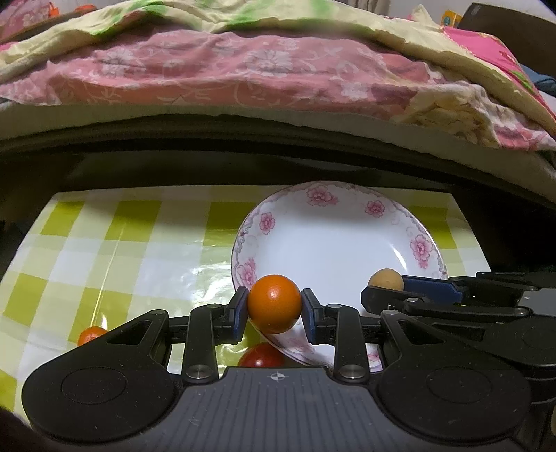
camera to the surface at (396, 109) longer than camera to the surface at (88, 167)?
[A] No [B] Yes
Answer:
[A]
Camera distance of the surface at (93, 146)?
[A] 24.7 centimetres [B] 5.5 centimetres [C] 11.7 centimetres [D] 2.6 centimetres
Answer:
[A]
What is the true 3D distance from the surface at (396, 109) to the surface at (93, 146)?
[A] 73.0 centimetres [B] 33.8 centimetres
Answer:
[B]
Range to the surface at (238, 357)?
[A] 8.4 centimetres [B] 12.2 centimetres [C] 17.9 centimetres [D] 5.7 centimetres
Answer:
[C]
